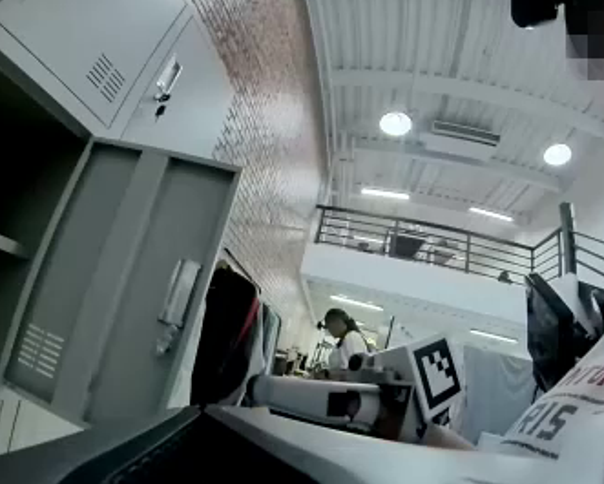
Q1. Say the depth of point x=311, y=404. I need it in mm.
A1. It's roughly 196mm from the lens.

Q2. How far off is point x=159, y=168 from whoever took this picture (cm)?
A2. I'd say 36.5cm.

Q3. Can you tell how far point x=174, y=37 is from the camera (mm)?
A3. Point x=174, y=37 sits about 514mm away.

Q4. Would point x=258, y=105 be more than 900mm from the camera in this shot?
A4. Yes

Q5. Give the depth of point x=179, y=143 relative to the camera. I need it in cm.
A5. Looks like 59.0cm.

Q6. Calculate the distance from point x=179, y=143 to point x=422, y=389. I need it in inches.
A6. Best guess: 25.1in.

